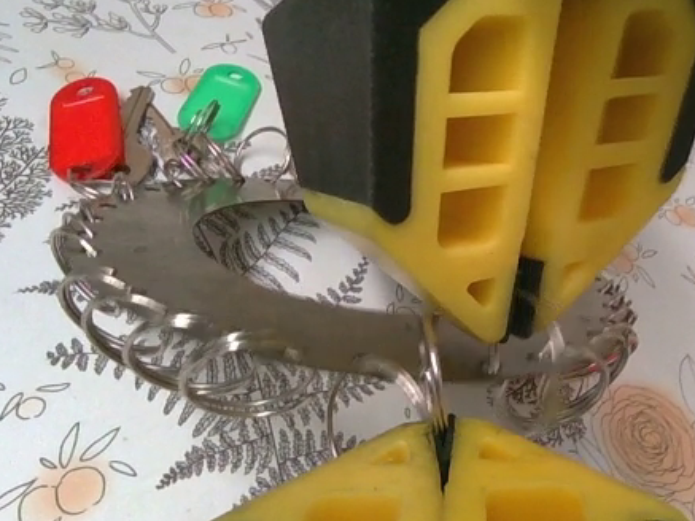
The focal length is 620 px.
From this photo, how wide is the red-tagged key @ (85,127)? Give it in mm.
22 mm
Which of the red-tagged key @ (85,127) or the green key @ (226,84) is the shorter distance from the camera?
the red-tagged key
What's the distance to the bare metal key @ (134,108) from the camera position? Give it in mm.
221 mm
